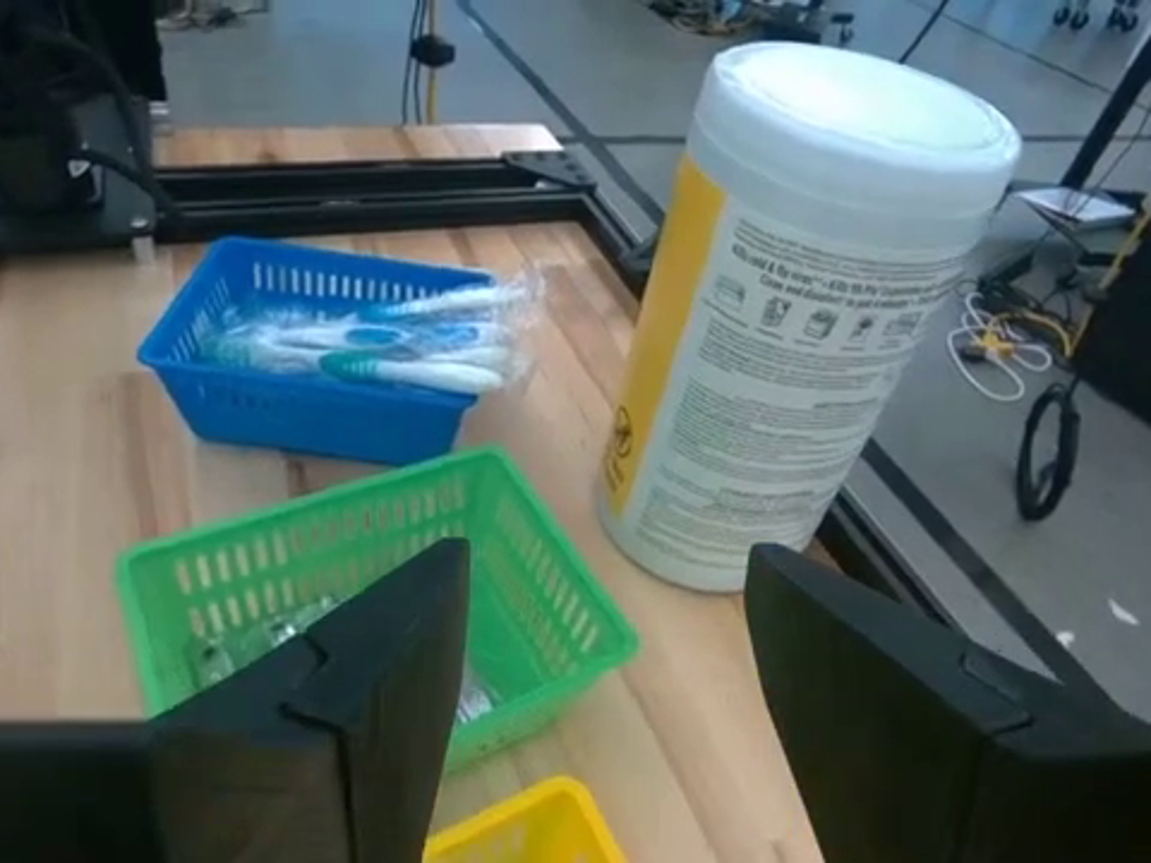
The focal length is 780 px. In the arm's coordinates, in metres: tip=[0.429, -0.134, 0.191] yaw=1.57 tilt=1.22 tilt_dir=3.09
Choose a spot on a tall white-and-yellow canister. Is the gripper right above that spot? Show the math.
Tall white-and-yellow canister: pixel (809, 312)
Going straight down, the gripper lands: below the image
Error right in the image ≈ 0.082 m
Error up in the image ≈ 0.152 m
Image right, in the arm's axes = (cos(yaw), sin(yaw)) = (cos(1.57), sin(1.57)) = (0.001, 1.000)
Image up, in the arm's axes = (-sin(yaw), cos(yaw)) = (-1.000, 0.001)
Move = error right × image right + error up × image up = 0.082 × (0.001, 1.000) + 0.152 × (-1.000, 0.001) = (-0.152, 0.082) m
Goal = tip + move = (0.429, -0.134) + (-0.152, 0.082) = (0.277, -0.052) m
Length of the move = √((-0.152)² + 0.082²) = 0.173 m
Lined up (within 0.02 m)? 0.173 ≥ 0.02, so no
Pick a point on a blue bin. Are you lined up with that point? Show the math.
Blue bin: pixel (308, 360)
Going straight down, the gripper lands: below the image
Error right in the image ≈ -0.107 m
Error up in the image ≈ 0.232 m
Image right, in the arm's axes = (cos(yaw), sin(yaw)) = (cos(1.57), sin(1.57)) = (0.001, 1.000)
Image up, in the arm's axes = (-sin(yaw), cos(yaw)) = (-1.000, 0.001)
Move = error right × image right + error up × image up = -0.107 × (0.001, 1.000) + 0.232 × (-1.000, 0.001) = (-0.232, -0.107) m
Goal = tip + move = (0.429, -0.134) + (-0.232, -0.107) = (0.197, -0.241) m
Length of the move = √((-0.232)² + (-0.107)²) = 0.255 m
Lined up (within 0.02 m)? 0.255 ≥ 0.02, so no
